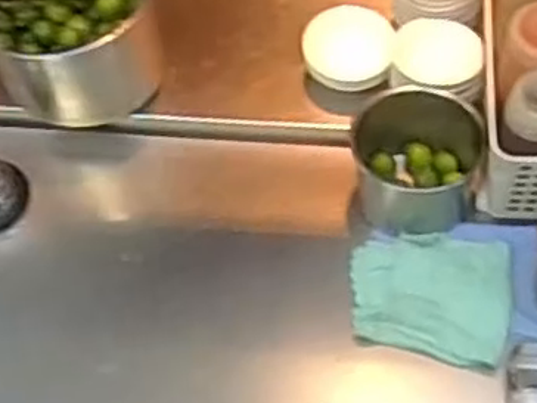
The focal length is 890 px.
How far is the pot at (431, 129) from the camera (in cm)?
79.4
